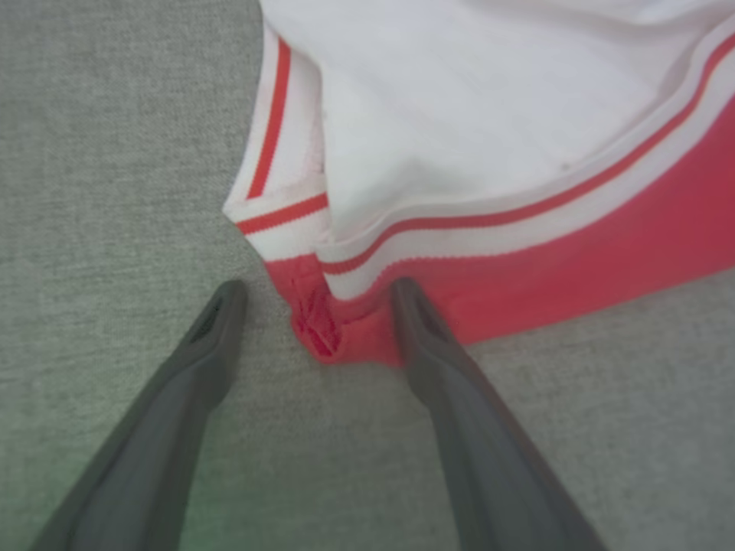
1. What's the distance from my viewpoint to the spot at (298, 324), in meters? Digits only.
0.096
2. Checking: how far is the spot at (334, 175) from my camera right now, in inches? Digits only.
3.6
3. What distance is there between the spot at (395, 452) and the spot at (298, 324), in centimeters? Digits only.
4.1
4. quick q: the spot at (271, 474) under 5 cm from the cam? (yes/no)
No
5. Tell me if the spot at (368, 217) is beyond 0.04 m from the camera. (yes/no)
Yes
